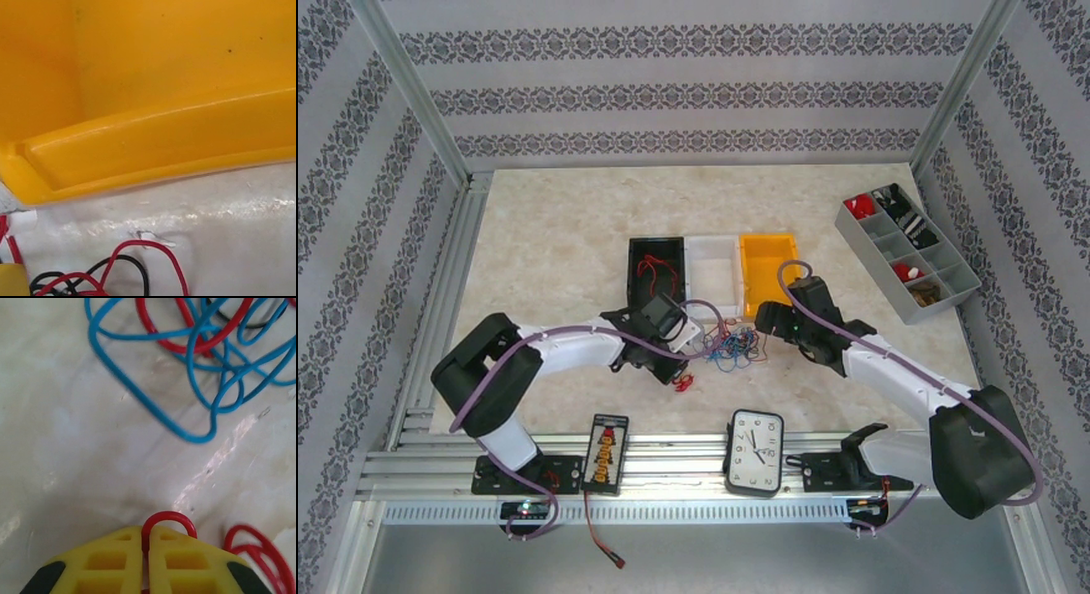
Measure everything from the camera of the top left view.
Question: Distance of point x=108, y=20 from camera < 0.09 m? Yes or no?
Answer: No

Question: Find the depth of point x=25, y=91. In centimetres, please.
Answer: 14.4 cm

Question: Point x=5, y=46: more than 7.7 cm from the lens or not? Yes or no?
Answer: Yes

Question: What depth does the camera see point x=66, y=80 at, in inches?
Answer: 6.6 in

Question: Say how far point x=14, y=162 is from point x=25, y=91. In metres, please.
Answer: 0.026 m

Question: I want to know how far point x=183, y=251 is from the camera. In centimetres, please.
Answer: 15.8 cm

